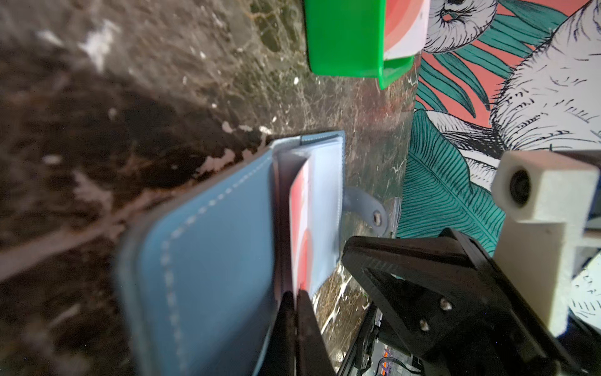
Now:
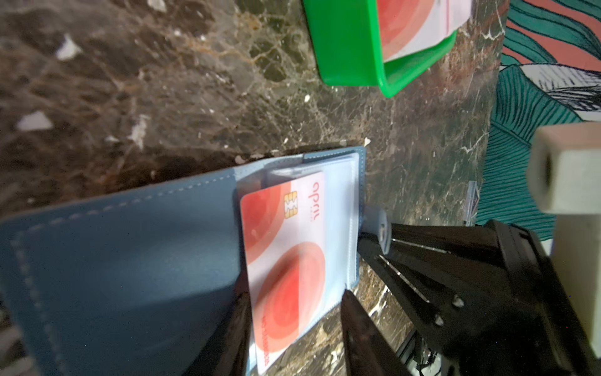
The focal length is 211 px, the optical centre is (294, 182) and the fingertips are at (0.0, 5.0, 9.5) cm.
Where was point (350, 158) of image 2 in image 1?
[336, 141]
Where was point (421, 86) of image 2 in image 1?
[373, 105]
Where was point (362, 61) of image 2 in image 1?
[360, 50]
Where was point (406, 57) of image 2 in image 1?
[389, 60]
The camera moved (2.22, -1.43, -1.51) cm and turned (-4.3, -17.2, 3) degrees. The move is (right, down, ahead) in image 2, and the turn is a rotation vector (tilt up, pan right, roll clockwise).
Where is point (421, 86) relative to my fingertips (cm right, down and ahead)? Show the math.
Match in image 1: (373, 105)
Lens distortion: small
Corrected for the turn = (373, 105) rotated by (4.3, 17.2, -3) degrees = (456, 63)
Shift in x = 456 - 421 = 35 px
Pixels from centre = 456 - 294 = 162 px
Depth = (focal length * move right - pixels from centre * move ahead) / shift = (211 * 2.22 - 162 * (-1.51)) / 35 = (468.42 - (-244.62)) / 35 = 713.04 / 35 = 20.4 cm
Right of the camera ~ 12.3 cm
Down from the camera ~ -8.7 cm
Offset = (right, down, depth) - fingertips = (12.3, -8.7, 20.4) - (0.0, 5.0, 9.5) = (12.3, -13.7, 10.9) cm
Between the fingers? no
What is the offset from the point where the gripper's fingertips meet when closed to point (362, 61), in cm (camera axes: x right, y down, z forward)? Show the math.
Match in image 1: (360, 50)
Lens distortion: small
Corrected for the turn = (360, 50) rotated by (4.3, 17.2, -3) degrees = (436, -3)
Shift in x = 436 - 362 = 74 px
Pixels from centre = 436 - 294 = 142 px
Depth = (focal length * move right - pixels from centre * move ahead) / shift = (211 * 2.22 - 142 * (-1.51)) / 74 = (468.42 - (-214.42)) / 74 = 682.84 / 74 = 9.2 cm
Right of the camera ~ 3.0 cm
Down from the camera ~ -5.0 cm
Offset = (right, down, depth) - fingertips = (3.0, -5.0, 9.2) - (0.0, 5.0, 9.5) = (3.0, -10.0, -0.3) cm
Between the fingers? no
